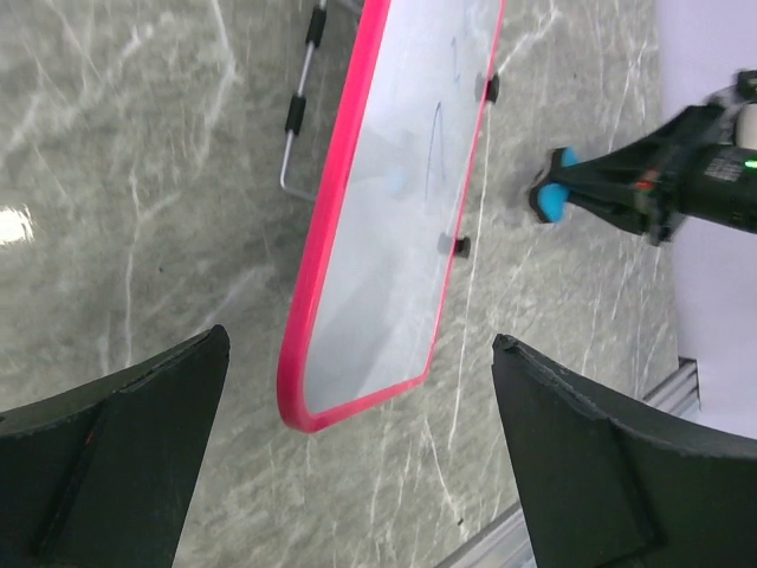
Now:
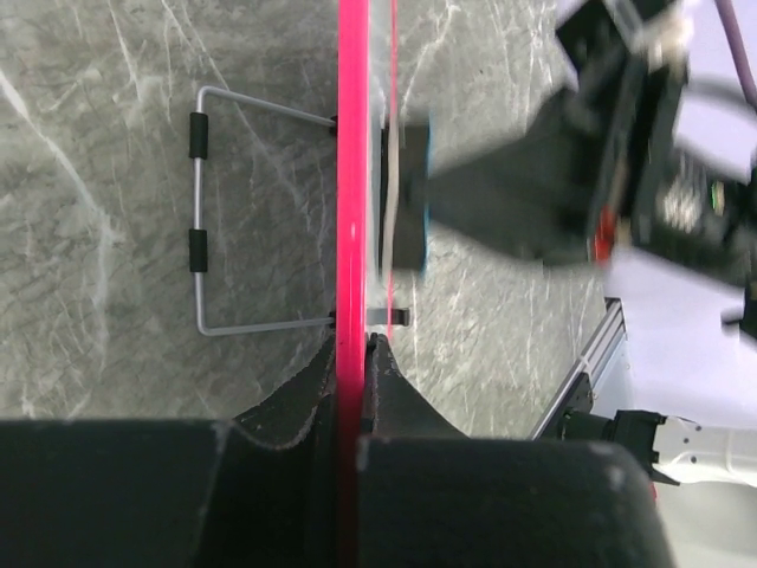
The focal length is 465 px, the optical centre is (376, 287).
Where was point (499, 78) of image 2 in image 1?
[592, 89]
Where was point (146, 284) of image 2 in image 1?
[248, 125]
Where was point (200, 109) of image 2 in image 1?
[322, 5]
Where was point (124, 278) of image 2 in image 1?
[233, 113]
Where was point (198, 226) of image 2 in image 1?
[301, 97]
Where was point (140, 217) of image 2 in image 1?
[258, 71]
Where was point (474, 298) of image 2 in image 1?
[536, 280]
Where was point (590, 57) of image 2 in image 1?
moved
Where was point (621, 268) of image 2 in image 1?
[698, 321]
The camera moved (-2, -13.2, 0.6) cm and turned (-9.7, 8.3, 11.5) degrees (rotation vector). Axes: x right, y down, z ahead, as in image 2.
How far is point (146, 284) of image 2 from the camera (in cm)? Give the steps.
In image 1: (248, 125)
Lens distortion: small
Without the rotation = (248, 125) rotated by (9.7, -8.3, -11.5) degrees = (116, 59)
Disparity in y = 59 − 284 = -225 px
Pixels from centre = 59 − 287 = -228 px
Depth = (focal length × move down − pixels from centre × move ahead) ÷ disparity = (465 × (-13.2) − (-228) × 0.6) ÷ (-225) = (-6138 − (-136.8)) ÷ (-225) = -6001.2 ÷ (-225) = 26.7 cm
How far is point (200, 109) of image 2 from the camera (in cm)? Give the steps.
In image 1: (322, 5)
Lens distortion: small
Without the rotation = (322, 5) rotated by (9.7, -8.3, -11.5) degrees = (166, -103)
Disparity in y = -103 − 109 = -212 px
Pixels from centre = -103 − 287 = -390 px
Depth = (focal length × move down − pixels from centre × move ahead) ÷ disparity = (465 × (-13.2) − (-390) × 0.6) ÷ (-212) = (-6138 − (-234)) ÷ (-212) = -5904 ÷ (-212) = 27.8 cm
